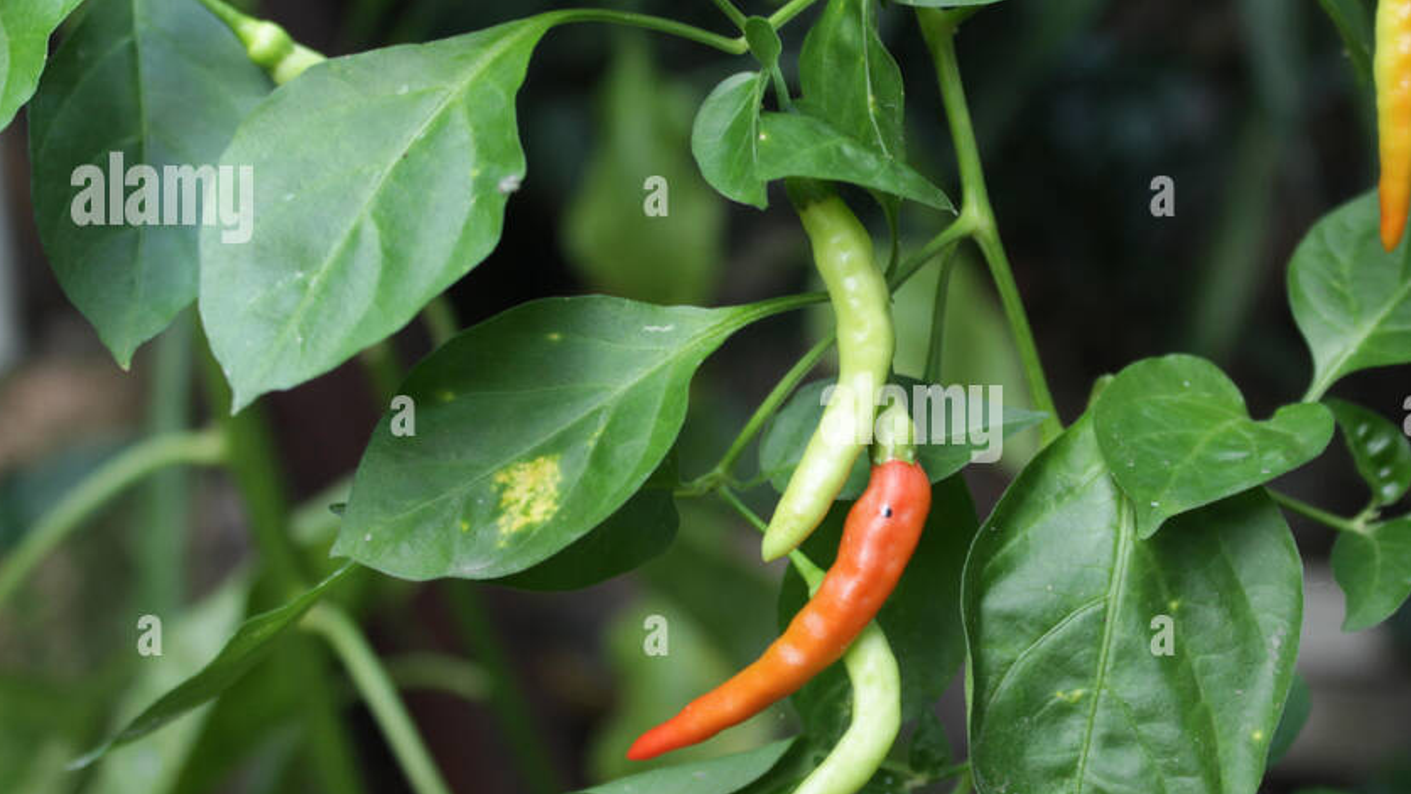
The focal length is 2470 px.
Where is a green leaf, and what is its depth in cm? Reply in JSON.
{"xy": [1118, 720], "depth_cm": 30.6}
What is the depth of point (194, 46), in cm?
34.2
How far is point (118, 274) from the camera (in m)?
0.33
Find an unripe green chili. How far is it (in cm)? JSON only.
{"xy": [848, 367], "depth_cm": 31.5}
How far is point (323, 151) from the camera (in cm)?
30.1
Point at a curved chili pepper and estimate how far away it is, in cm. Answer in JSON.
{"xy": [1408, 44], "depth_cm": 32.3}
